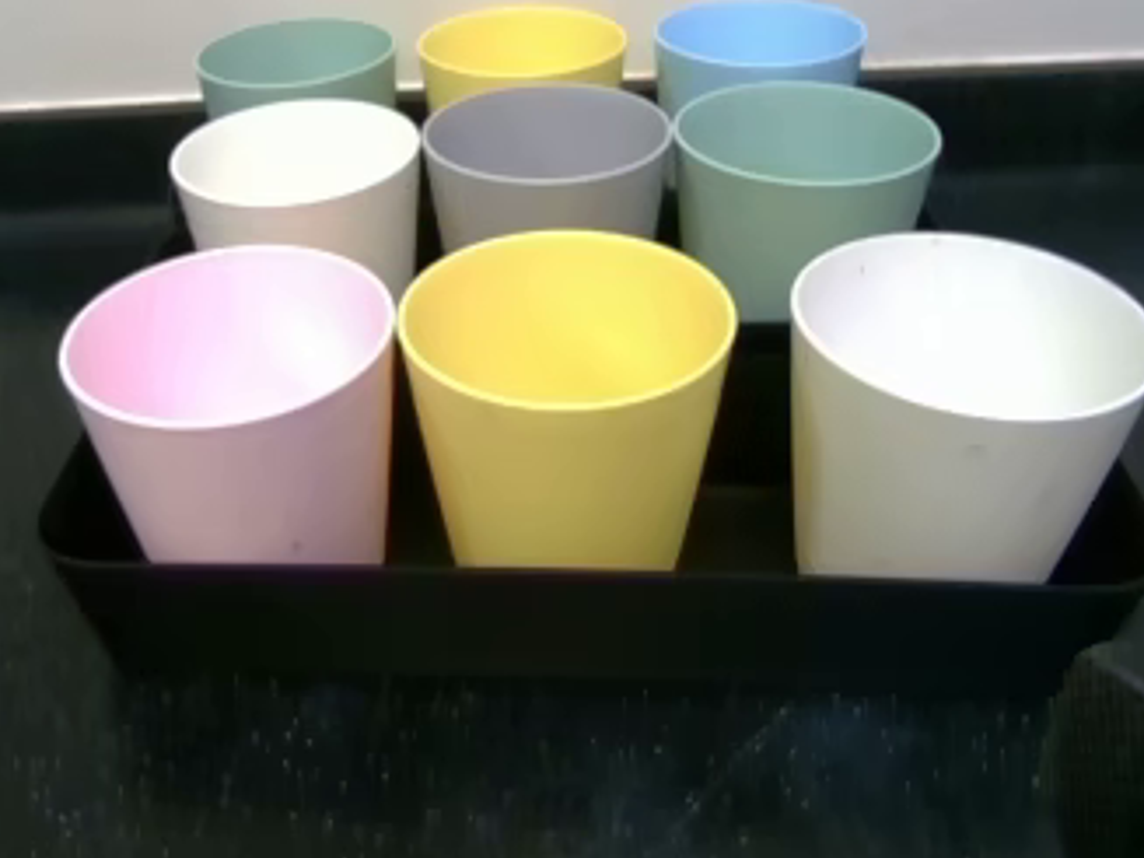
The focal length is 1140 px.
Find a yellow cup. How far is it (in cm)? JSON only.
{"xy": [565, 327], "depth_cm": 29.4}
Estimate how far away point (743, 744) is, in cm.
26.2
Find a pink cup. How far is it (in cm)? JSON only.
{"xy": [222, 362], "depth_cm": 29.1}
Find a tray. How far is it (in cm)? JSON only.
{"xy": [722, 621], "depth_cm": 26.8}
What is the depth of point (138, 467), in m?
0.25
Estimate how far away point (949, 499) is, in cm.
23.6
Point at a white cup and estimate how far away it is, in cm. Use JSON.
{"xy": [977, 351], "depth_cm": 27.3}
